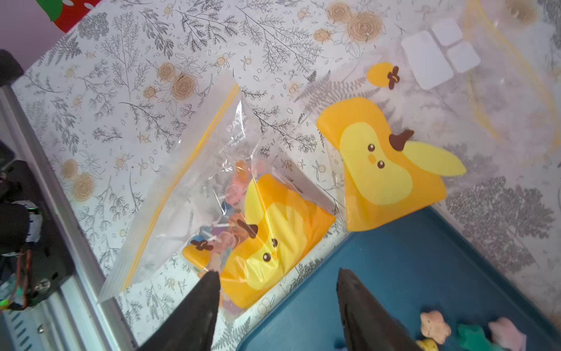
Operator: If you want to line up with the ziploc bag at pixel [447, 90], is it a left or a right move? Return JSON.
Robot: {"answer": "right"}
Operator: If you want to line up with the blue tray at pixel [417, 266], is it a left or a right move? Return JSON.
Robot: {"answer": "right"}
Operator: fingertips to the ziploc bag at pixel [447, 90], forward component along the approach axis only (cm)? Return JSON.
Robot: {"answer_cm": 18.8}
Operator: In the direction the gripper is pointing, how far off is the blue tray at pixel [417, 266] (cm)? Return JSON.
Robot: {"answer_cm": 8.1}
